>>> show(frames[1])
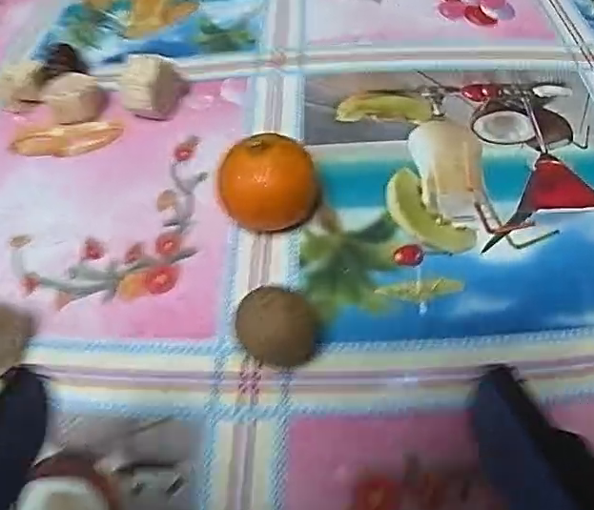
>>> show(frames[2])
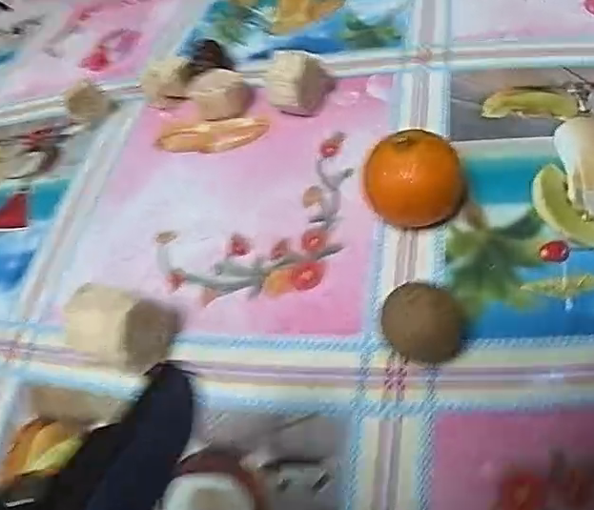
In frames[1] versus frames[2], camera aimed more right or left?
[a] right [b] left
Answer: a
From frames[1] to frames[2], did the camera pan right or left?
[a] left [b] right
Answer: a
